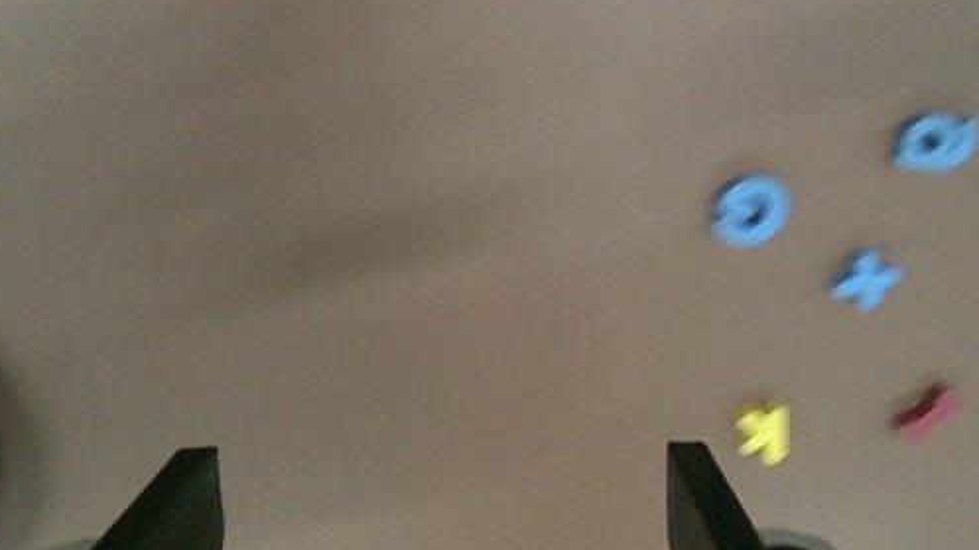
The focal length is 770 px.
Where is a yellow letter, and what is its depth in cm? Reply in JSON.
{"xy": [765, 432], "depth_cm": 38.6}
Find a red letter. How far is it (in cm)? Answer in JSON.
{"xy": [924, 407], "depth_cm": 39.3}
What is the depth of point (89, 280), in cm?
33.9
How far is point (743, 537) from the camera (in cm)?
11.4
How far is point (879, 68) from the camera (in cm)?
33.0
